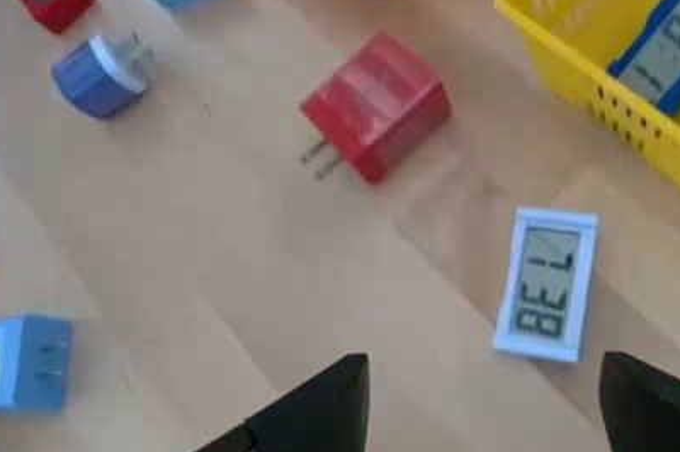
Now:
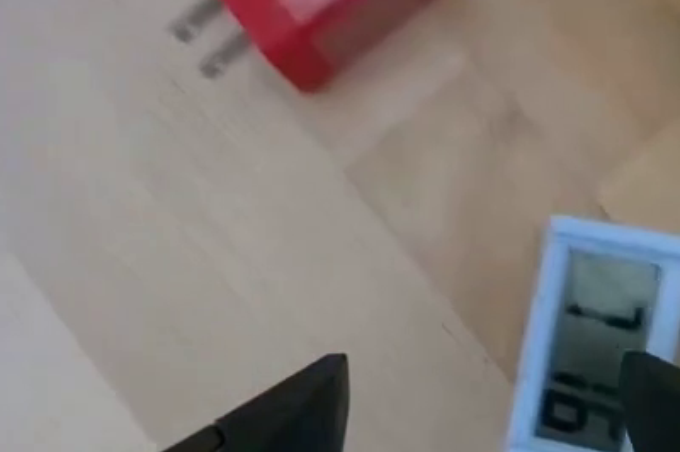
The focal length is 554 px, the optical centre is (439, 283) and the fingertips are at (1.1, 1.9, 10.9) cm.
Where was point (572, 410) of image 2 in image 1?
[533, 318]
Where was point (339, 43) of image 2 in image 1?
[389, 154]
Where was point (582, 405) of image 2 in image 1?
[539, 315]
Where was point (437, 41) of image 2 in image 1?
[442, 155]
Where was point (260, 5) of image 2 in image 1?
[348, 140]
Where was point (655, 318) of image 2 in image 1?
[577, 261]
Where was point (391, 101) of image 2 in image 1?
[419, 186]
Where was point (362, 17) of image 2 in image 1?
[400, 139]
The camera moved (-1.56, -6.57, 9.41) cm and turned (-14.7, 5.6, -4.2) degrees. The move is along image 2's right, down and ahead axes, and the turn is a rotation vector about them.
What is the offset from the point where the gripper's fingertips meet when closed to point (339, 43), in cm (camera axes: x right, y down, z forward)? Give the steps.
Match in image 1: (389, 154)
Lens distortion: small
Without the rotation = (389, 154) rotated by (14.7, -5.6, 4.2) degrees = (342, -18)
Disparity in y = -18 - 43 = -61 px
Pixels from centre = -18 - 283 = -301 px
Depth = (focal length * move down - pixels from centre * move ahead) / disparity = (554 * (-6.57) - (-301) * 9.41) / (-61) = (-3639.78 - (-2832.41)) / (-61) = -807.37 / (-61) = 13.2 cm
Right of the camera = (x - centre x) * depth / focal length = (339 - 439) * 13.2 / 554 = -2.4 cm
Down from the camera = (y - centre y) * depth / focal length = (43 - 283) * 13.2 / 554 = -5.7 cm
Offset = (right, down, depth) - fingertips = (-2.4, -5.7, 13.2) - (1.1, 1.9, 10.9) = (-3.5, -7.6, 2.3) cm
Would closing now pinch that exact spot? no
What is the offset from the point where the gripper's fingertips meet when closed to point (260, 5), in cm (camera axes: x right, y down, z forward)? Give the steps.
Match in image 1: (348, 140)
Lens distortion: small
Without the rotation = (348, 140) rotated by (14.7, -5.6, 4.2) degrees = (295, -41)
Disparity in y = -41 - 5 = -46 px
Pixels from centre = -41 - 283 = -324 px
Depth = (focal length * move down - pixels from centre * move ahead) / disparity = (554 * (-6.57) - (-324) * 9.41) / (-46) = (-3639.78 - (-3048.84)) / (-46) = -590.94 / (-46) = 12.8 cm
Right of the camera = (x - centre x) * depth / focal length = (260 - 439) * 12.8 / 554 = -4.1 cm
Down from the camera = (y - centre y) * depth / focal length = (5 - 283) * 12.8 / 554 = -6.4 cm
Offset = (right, down, depth) - fingertips = (-4.1, -6.4, 12.8) - (1.1, 1.9, 10.9) = (-5.2, -8.3, 1.9) cm
Would closing now pinch that exact spot? no
